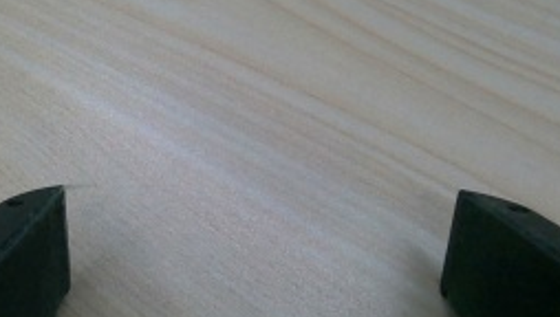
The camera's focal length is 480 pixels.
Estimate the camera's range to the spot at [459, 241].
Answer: approx. 88 mm
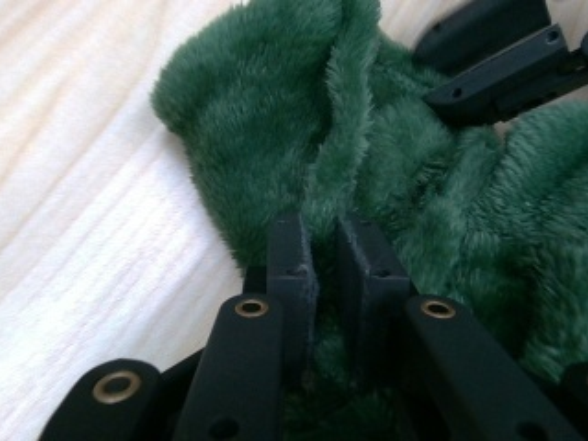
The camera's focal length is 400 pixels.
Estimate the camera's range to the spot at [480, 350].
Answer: approx. 60 mm
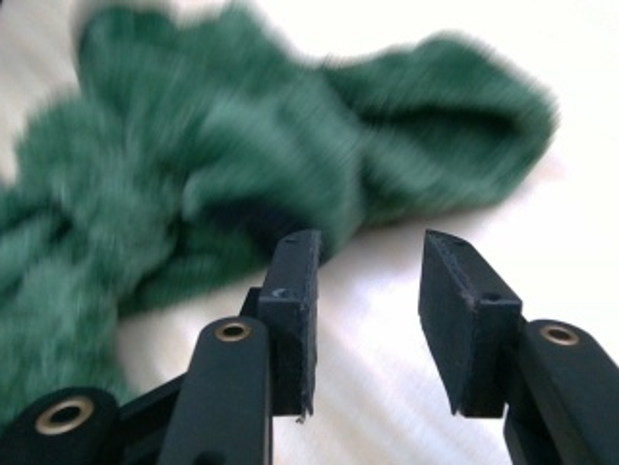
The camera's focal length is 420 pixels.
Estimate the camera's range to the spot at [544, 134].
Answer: approx. 171 mm
